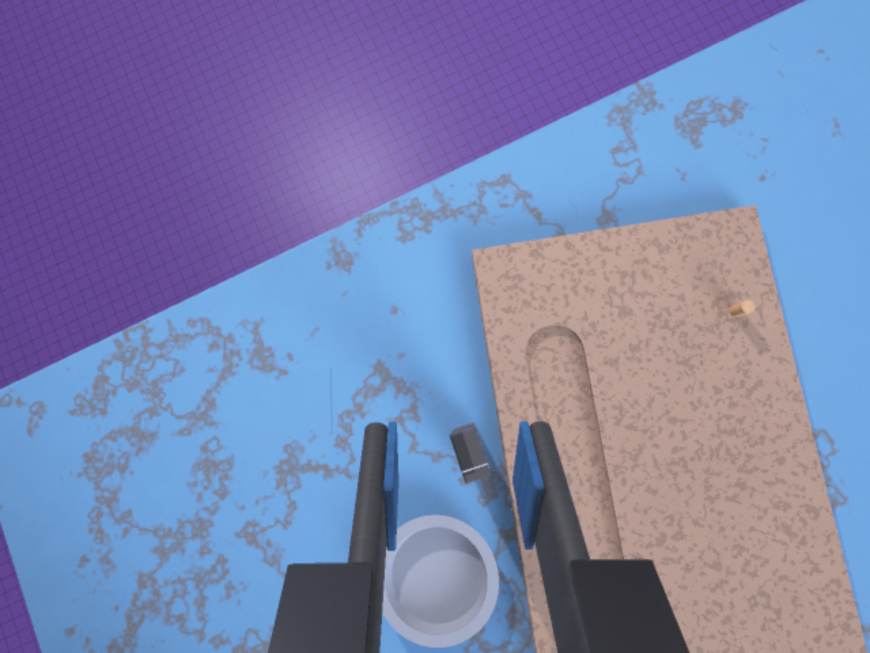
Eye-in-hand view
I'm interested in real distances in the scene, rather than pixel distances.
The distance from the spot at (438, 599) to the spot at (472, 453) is 3.2 inches.
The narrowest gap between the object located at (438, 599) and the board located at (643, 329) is 0.4 inches.
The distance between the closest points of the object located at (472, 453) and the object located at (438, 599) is 0.8 inches.
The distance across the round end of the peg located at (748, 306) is 0.2 inches.
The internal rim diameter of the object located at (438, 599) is 1.6 inches.
